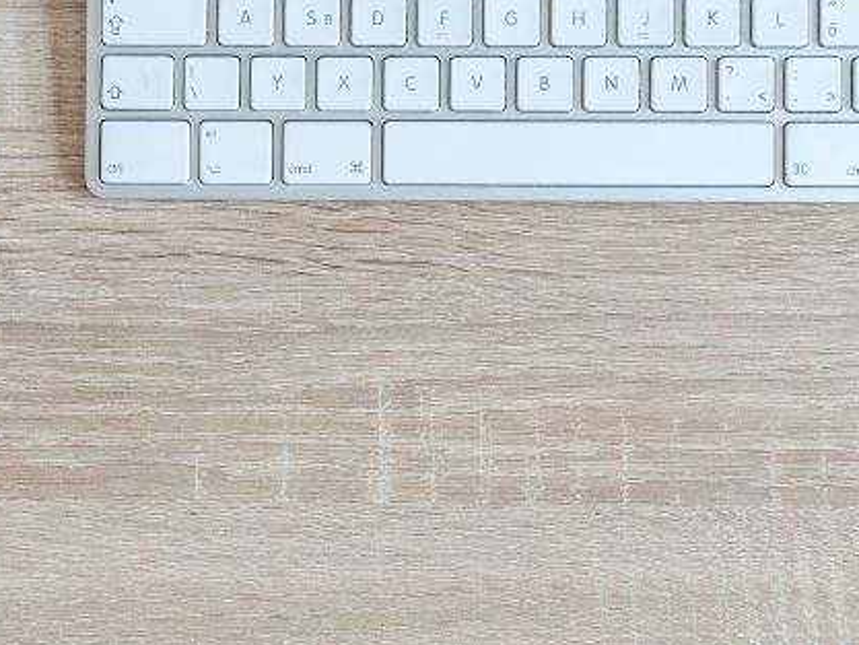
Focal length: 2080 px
Operator: Camera distance of the spacebar key at pixel (575, 153), in cm? A rough figure will do.
Robot: 59
Operator: Length of the straight line joining the spot at (773, 567) and the spacebar key at pixel (575, 153), in cm? A rough figure will do.
Robot: 13
Operator: Compute the depth of the spot at (773, 567) in camera coordinates. [cm] A rough figure will do.
Robot: 59
Operator: How far does the spot at (95, 594) lie from the point of view of this shot, in cm? A rough figure will do.
Robot: 59
Operator: Along the viewing direction, how far away is the spot at (157, 592), in cm? A rough figure will do.
Robot: 59
Operator: What depth does the camera see the spot at (371, 320) at, in cm? A rough figure will do.
Robot: 60
Operator: what is distance between the spot at (95, 594) and the spot at (157, 592)
[cm] A rough figure will do.
Robot: 2
